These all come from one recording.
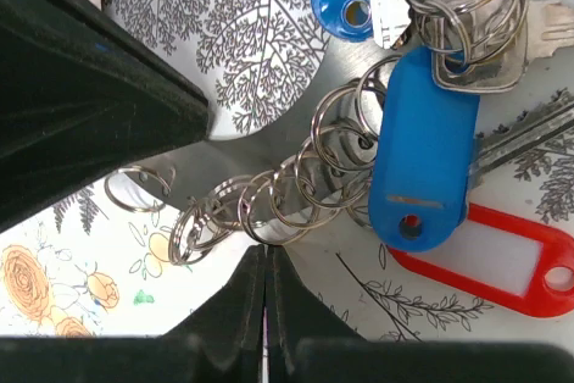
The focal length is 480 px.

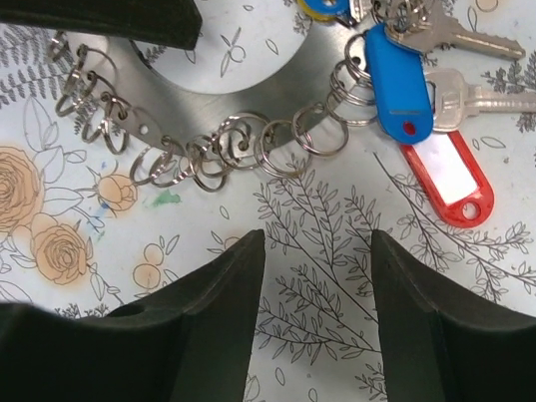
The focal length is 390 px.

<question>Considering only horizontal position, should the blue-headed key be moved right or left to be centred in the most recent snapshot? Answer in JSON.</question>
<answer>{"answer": "left"}</answer>
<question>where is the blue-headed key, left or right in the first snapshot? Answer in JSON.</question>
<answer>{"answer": "right"}</answer>
